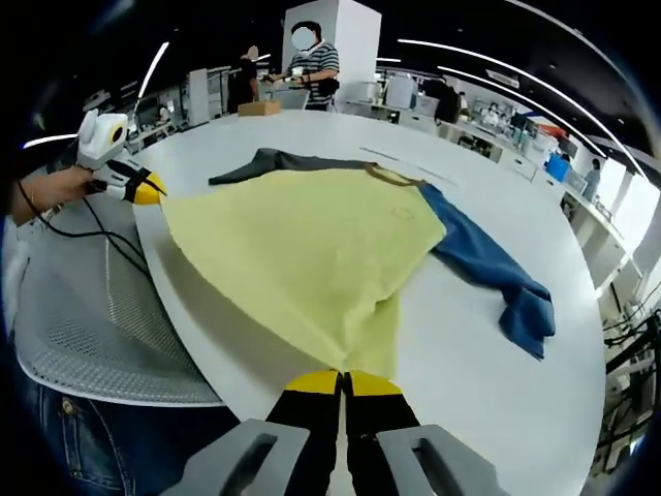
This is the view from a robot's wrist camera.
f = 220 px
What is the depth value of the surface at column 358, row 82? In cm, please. 204.3
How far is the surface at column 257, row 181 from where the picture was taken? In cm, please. 33.8
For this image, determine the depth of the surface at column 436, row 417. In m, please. 0.128
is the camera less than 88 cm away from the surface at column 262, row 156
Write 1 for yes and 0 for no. 1
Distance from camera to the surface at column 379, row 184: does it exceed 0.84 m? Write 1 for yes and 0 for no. 0
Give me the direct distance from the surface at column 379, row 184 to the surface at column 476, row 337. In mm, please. 290
